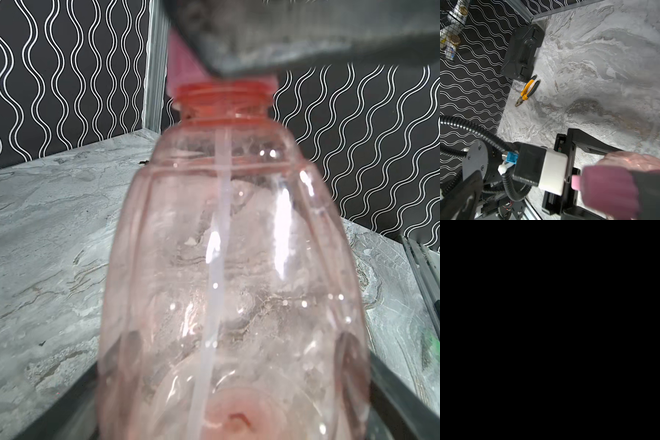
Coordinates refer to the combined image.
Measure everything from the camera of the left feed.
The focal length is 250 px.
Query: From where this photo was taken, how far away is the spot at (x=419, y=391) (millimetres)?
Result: approx. 281 millimetres
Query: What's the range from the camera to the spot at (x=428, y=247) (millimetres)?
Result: approx. 557 millimetres
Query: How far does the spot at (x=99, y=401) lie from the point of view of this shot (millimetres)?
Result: approx. 75 millimetres
